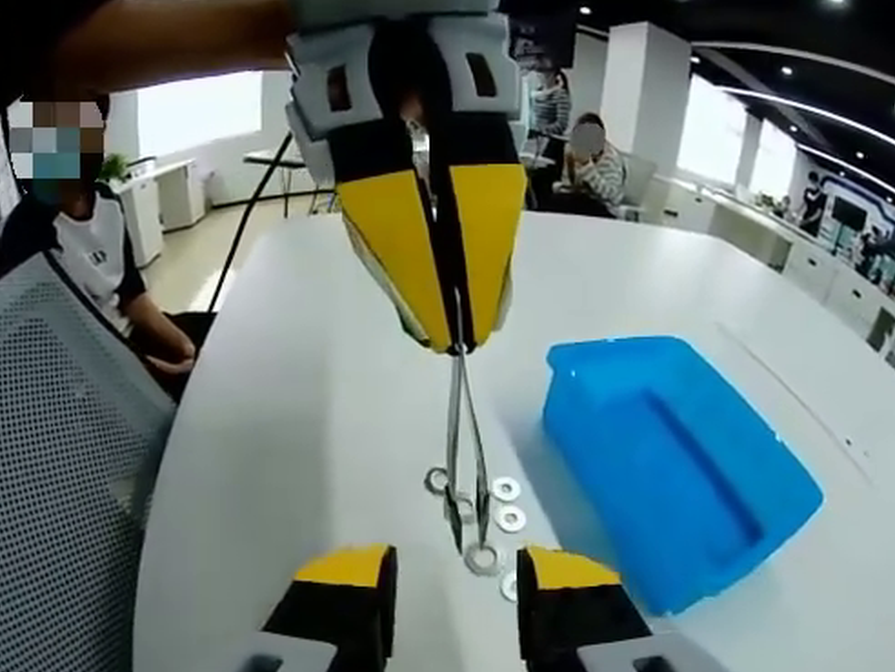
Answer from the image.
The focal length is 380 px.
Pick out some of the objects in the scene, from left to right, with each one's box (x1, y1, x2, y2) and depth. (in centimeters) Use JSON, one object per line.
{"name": "white cabinet", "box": [156, 162, 204, 231], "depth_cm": 263.3}
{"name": "metal washer", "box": [424, 466, 449, 497], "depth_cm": 20.8}
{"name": "metal washer", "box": [491, 477, 522, 503], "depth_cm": 20.7}
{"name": "metal washer", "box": [495, 504, 528, 534], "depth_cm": 19.2}
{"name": "metal washer", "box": [500, 570, 518, 603], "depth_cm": 16.2}
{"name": "blue plastic bin", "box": [544, 337, 824, 614], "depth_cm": 20.6}
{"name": "gray mesh chair", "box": [618, 153, 657, 222], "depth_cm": 195.7}
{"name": "white cabinet", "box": [662, 182, 715, 233], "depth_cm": 267.9}

